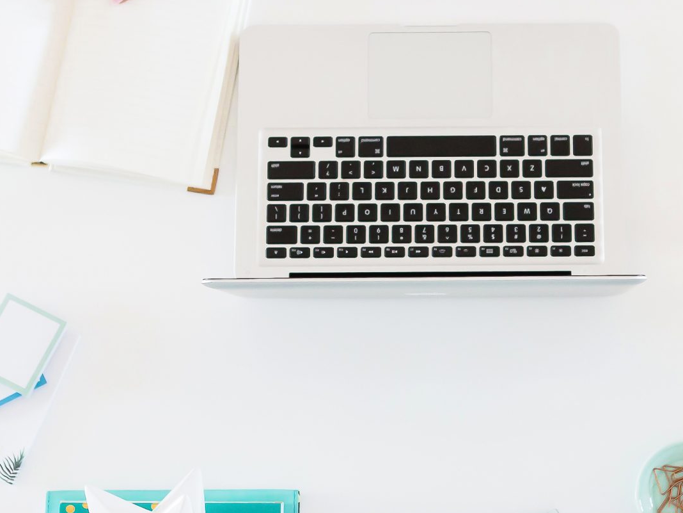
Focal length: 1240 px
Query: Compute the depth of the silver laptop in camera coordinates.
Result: Looks like 1019 mm.
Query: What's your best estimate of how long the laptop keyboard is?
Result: I'd say 269 mm.
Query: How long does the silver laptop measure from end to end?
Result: My estimate is 305 mm.
